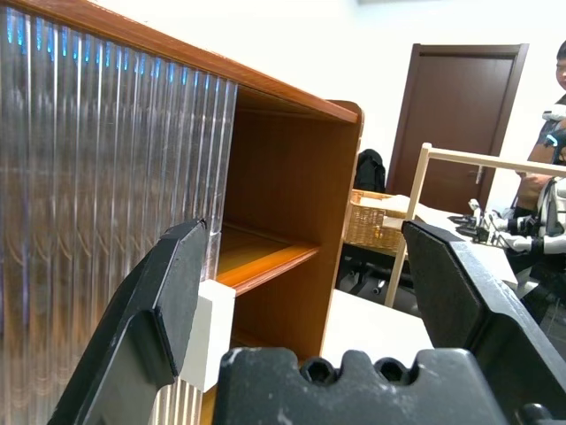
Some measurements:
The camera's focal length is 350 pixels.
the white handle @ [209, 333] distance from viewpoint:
0.22 metres
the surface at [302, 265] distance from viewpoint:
0.44 metres
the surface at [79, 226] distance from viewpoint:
0.17 metres
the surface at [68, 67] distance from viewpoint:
0.15 metres
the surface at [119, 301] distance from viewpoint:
0.07 metres
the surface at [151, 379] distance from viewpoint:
0.08 metres
